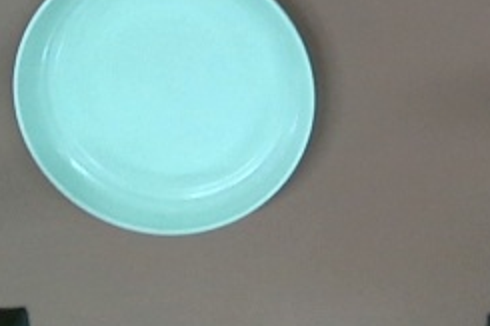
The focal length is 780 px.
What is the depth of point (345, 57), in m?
0.531
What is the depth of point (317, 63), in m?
0.532
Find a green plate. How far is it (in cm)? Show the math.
Pixel: (165, 93)
Opposite edges: (15, 74), (315, 112)
Apparent size = √((315 − 15)² + (112 − 74)²) = 302 px
Physical size ≈ 20.0 cm
Depth = focal length × physical size ÷ apparent size = 780 × 20.0 ÷ 302 = 51.7 cm
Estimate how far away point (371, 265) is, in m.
0.576
